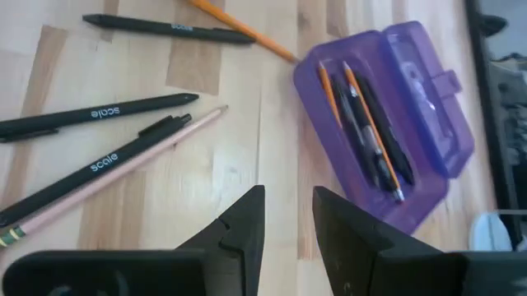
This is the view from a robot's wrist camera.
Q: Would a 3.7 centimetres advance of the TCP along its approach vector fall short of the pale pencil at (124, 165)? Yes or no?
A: Yes.
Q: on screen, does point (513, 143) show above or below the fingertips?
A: Above.
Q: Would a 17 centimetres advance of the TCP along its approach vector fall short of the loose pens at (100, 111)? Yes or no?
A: No.
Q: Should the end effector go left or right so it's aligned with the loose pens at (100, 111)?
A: Left.
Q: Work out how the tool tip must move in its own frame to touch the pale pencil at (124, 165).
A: Left 11.3 centimetres, down 2.4 centimetres and forward 8.3 centimetres.
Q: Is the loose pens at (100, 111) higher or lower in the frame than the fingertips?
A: Higher.
